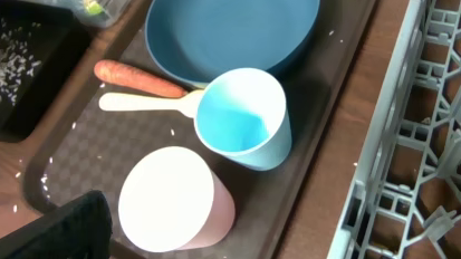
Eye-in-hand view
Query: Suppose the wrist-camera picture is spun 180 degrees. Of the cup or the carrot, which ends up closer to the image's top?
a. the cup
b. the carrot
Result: a
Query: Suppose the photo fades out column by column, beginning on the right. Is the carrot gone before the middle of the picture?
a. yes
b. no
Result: b
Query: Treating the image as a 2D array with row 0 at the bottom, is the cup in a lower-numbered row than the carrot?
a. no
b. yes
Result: b
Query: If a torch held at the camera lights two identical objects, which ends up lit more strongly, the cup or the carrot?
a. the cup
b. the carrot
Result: a
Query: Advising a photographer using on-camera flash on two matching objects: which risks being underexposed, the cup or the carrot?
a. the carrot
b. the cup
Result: a
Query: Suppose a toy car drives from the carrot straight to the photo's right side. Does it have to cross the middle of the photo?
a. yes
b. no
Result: a
